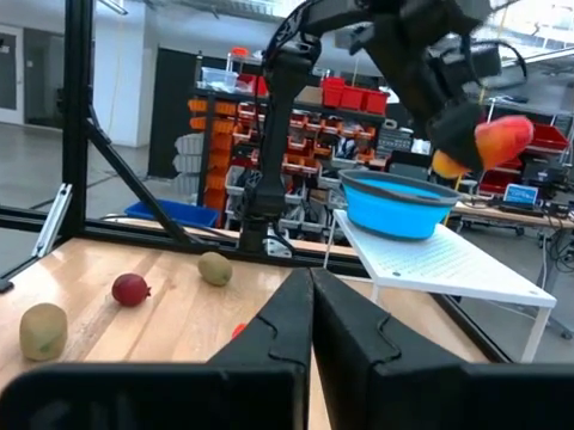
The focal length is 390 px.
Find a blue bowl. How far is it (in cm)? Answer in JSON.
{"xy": [397, 204], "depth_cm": 55.1}
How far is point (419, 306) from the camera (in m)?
0.707
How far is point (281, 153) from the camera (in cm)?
73.2
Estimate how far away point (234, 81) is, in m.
2.662
